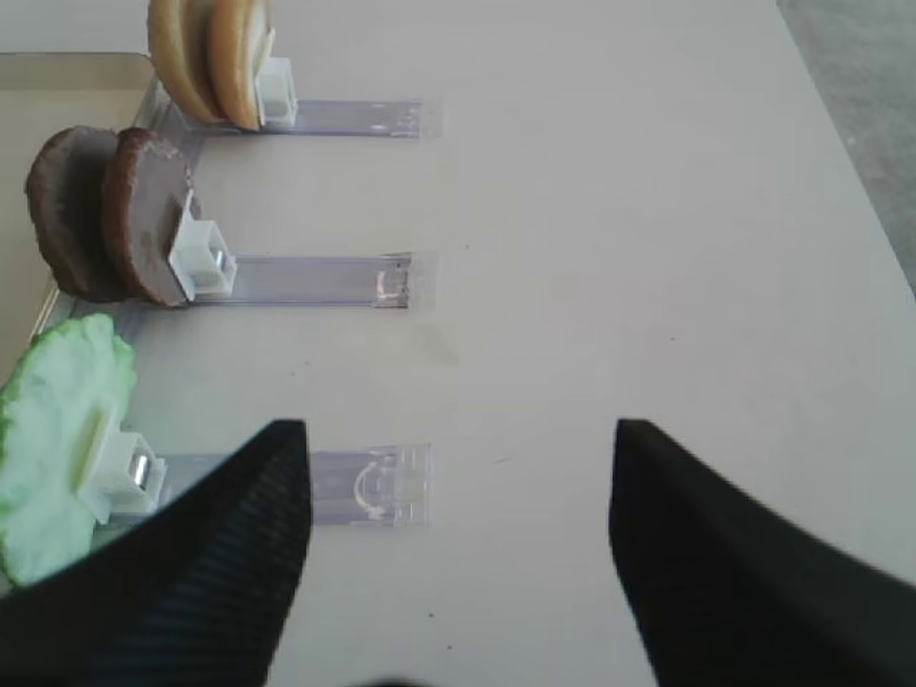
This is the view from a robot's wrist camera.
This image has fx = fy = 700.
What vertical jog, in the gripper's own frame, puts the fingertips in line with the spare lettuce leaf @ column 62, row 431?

2.2in down.

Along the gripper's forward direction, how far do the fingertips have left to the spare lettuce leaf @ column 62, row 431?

4.2in.

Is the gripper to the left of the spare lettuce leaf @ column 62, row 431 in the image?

No.

